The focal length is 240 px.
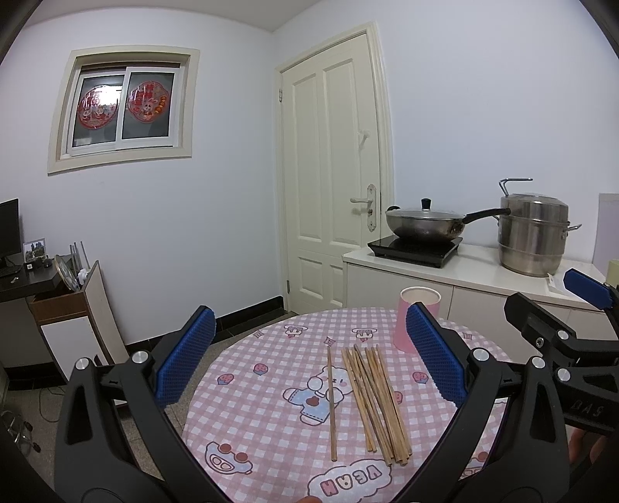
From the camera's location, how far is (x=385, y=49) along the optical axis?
0.986 metres

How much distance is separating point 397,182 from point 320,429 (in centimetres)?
113.1

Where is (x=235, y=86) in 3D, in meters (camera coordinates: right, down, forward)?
(-0.575, -1.161, 1.488)

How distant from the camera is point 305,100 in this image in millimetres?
1489

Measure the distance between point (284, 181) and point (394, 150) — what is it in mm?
904

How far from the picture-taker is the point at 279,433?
235 mm

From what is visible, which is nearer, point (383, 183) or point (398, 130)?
point (398, 130)

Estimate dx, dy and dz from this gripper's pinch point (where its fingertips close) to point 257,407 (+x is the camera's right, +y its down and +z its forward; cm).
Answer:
(-7.9, 21.3, 15.1)

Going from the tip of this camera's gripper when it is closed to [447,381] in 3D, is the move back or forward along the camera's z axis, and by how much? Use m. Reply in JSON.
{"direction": "back", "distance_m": 0.065}

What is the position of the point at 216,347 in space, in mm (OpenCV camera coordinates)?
(-656, 756, 1448)

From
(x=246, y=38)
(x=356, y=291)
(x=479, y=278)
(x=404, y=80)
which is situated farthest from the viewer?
(x=246, y=38)

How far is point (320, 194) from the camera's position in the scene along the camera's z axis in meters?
1.537

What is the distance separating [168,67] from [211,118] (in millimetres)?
586

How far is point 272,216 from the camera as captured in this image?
1.878 metres

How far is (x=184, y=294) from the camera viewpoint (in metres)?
1.459

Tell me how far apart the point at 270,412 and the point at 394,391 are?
0.189 meters

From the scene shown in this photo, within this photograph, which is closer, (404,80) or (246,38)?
(404,80)

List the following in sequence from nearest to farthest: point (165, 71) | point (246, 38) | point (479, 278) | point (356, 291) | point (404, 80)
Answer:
1. point (479, 278)
2. point (356, 291)
3. point (404, 80)
4. point (165, 71)
5. point (246, 38)

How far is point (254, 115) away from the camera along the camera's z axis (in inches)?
64.45

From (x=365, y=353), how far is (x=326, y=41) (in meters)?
1.774

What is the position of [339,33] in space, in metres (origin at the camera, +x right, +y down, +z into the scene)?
(0.186, -1.358, 1.144)

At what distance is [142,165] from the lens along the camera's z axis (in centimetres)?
117.3

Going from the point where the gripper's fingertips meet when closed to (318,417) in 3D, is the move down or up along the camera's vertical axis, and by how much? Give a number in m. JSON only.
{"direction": "down", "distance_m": 0.214}

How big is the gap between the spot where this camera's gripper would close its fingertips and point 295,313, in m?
1.923

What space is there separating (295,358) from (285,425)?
0.159 metres

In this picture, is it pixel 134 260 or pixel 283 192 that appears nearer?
pixel 134 260

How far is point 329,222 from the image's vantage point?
1529 mm
